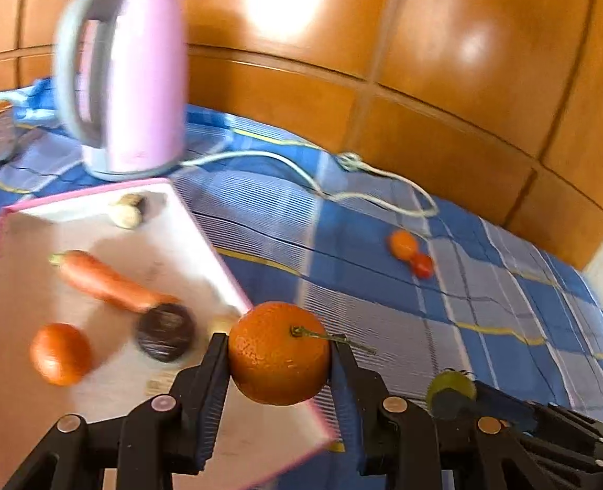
The picture puts the pink kettle at [129, 81] at a depth of 279 mm.
Measured in 3D, the distance from the large orange at [279, 354] to the dark round fruit at [166, 331] is 116 mm.
The depth of the dark round fruit at [166, 331] is 184 mm.
Of the two, the surface at [77, 382] and the surface at [457, 180], the farther is the surface at [457, 180].
The distance from the camera to the large orange at [279, 354] is 99 mm.
Relative to the camera, the carrot at [105, 284] sits at a depth of 197 mm.
Of the surface at [93, 33] and the surface at [340, 391], the shallower in depth is the surface at [340, 391].
